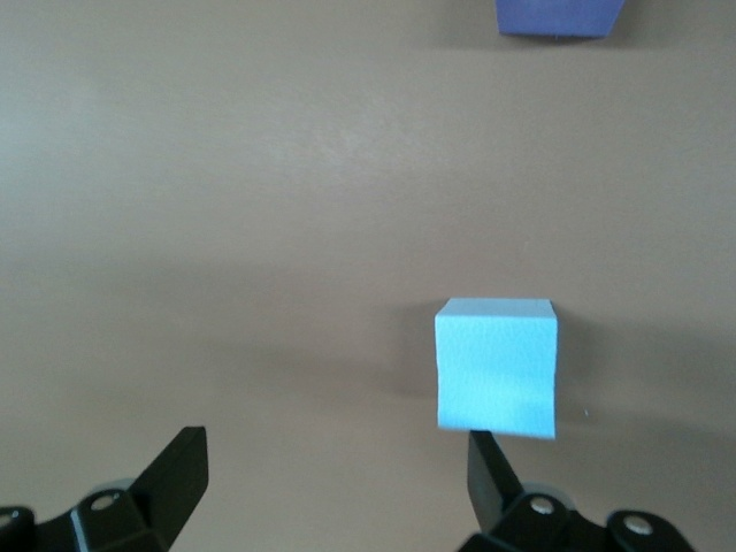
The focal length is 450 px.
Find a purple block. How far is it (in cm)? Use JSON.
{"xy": [560, 17], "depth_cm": 22.7}
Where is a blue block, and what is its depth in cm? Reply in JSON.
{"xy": [497, 366], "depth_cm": 21.8}
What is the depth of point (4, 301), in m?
0.408
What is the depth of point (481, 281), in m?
0.280
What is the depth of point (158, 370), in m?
0.364
